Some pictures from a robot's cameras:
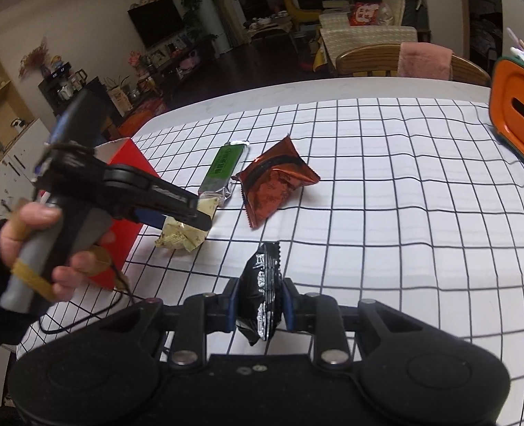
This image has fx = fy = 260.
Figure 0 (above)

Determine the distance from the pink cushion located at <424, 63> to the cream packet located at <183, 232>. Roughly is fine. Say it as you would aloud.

Twenty-eight inches

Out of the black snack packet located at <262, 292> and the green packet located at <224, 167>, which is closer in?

The black snack packet

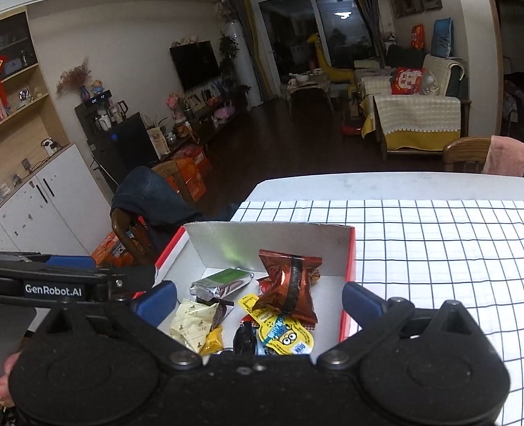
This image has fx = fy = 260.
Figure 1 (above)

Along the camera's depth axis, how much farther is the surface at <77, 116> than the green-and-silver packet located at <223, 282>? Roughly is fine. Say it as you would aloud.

Fifty-five inches

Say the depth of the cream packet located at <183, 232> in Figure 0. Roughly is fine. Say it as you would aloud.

Eleven inches

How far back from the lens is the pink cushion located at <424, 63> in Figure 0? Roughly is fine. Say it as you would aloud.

Twenty inches

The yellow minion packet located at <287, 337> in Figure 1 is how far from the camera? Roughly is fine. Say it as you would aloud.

Eleven inches

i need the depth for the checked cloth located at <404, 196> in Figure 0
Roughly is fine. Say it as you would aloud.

Eleven inches

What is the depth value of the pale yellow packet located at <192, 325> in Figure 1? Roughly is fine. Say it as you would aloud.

Twelve inches

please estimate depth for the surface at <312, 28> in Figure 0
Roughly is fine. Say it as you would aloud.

One hundred thirty-six inches

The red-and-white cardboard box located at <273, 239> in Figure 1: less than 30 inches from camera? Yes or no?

Yes

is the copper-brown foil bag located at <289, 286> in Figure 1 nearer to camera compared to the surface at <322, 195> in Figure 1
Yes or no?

Yes

